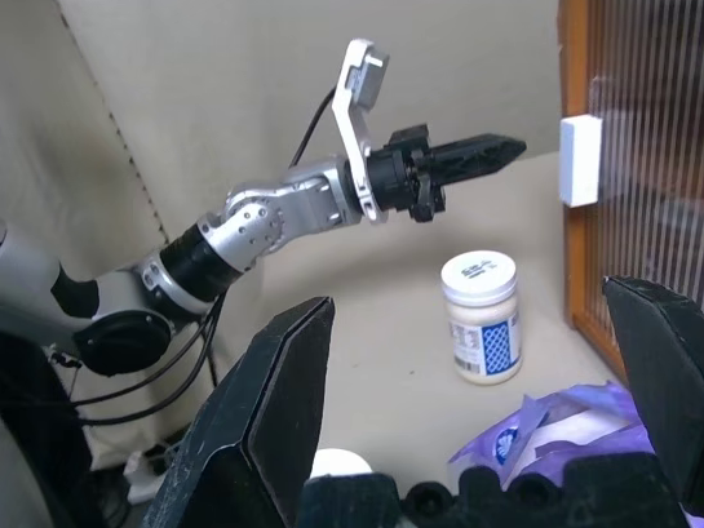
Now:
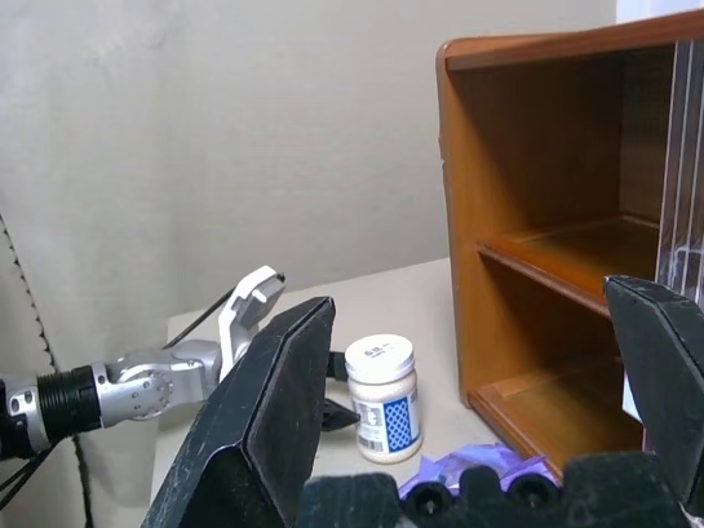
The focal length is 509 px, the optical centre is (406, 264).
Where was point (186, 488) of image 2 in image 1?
on the gripper
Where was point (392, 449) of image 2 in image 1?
[489, 372]
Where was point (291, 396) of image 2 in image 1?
on the gripper
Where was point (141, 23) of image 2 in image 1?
out of view
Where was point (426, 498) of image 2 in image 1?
on the gripper
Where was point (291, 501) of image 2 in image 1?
on the gripper
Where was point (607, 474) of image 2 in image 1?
on the gripper
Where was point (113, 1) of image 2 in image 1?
out of view
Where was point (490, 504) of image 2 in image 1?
on the gripper
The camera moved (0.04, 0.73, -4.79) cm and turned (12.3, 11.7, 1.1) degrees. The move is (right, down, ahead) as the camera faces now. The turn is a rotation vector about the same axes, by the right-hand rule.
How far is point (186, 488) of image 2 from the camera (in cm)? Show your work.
Match in image 1: it moves with the camera, so can't triangulate
Depth ≈ 6.2 cm
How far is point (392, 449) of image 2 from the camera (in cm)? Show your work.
Match in image 1: (489, 372)
Lens distortion: small
Without the rotation = (489, 372) rotated by (-12.3, -11.7, -1.1) degrees = (389, 491)
Disparity in y = 491 − 449 = 42 px
Pixels from centre = 491 − 264 = 227 px
Depth = (focal length × move down − pixels from centre × move ahead) / disparity = (509 × 0.73 − 227 × (-4.79)) / 42 = (371.57 − (-1087.33)) / 42 = 1458.9 / 42 = 34.7 cm
